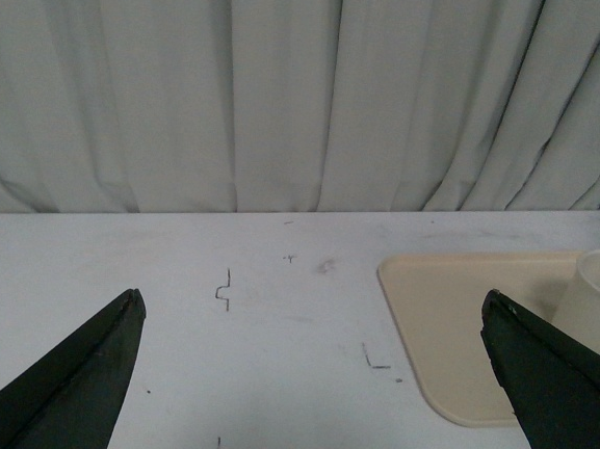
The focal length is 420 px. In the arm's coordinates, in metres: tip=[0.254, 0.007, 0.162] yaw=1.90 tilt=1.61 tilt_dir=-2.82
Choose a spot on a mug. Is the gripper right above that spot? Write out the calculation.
Mug: pixel (585, 298)
Where the gripper would land: below the picture
Gap right in the picture: about 0.282 m
Gap up in the picture: about 0.206 m
Picture right, in the arm's axes = (cos(yaw), sin(yaw)) = (cos(1.90), sin(1.90)) = (-0.323, 0.946)
Picture up, in the arm's axes = (-sin(yaw), cos(yaw)) = (-0.946, -0.323)
Move = gap right * picture right + gap up * picture up = 0.282 * (-0.323, 0.946) + 0.206 * (-0.946, -0.323) = (-0.286, 0.200) m
Goal = tip + move = (0.254, 0.007) + (-0.286, 0.200) = (-0.032, 0.207) m
Distance to move = sqrt((-0.286)^2 + 0.200^2) = 0.349 m
Lined up (within 0.02 m)? 0.349 >= 0.02, so no
